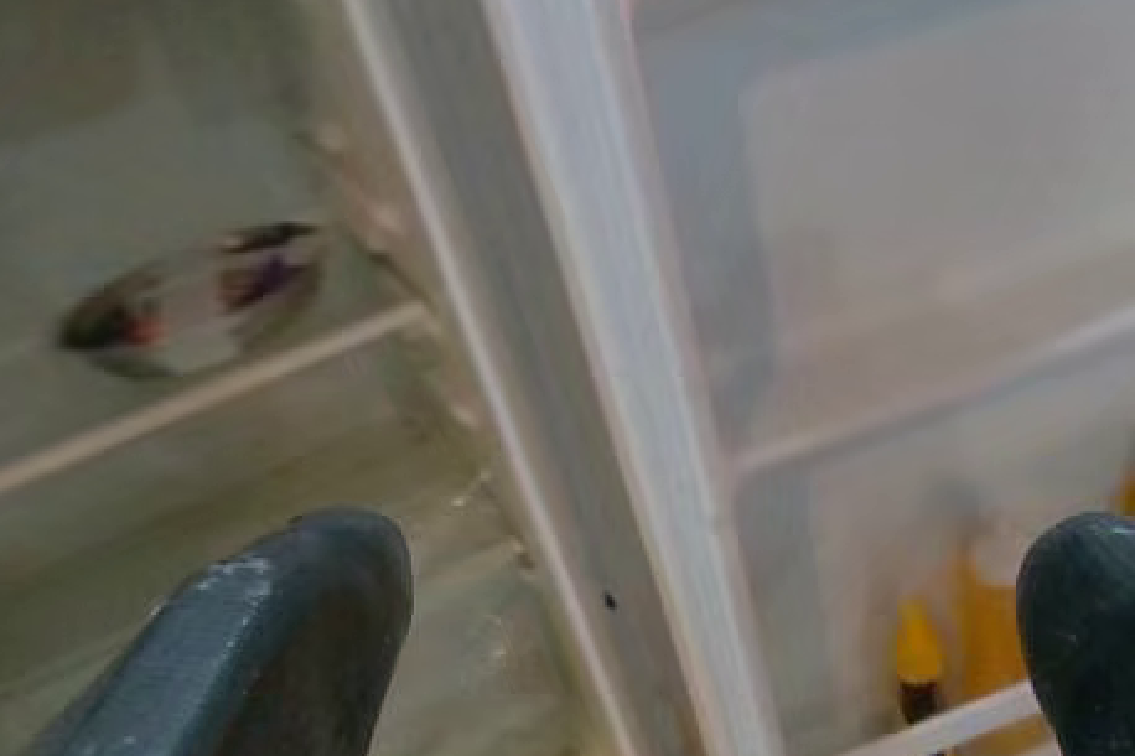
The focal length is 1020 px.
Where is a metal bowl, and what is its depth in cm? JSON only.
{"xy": [122, 328], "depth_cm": 60.7}
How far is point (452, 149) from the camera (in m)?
0.383
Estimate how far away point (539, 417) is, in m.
0.465
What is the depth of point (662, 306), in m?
0.383
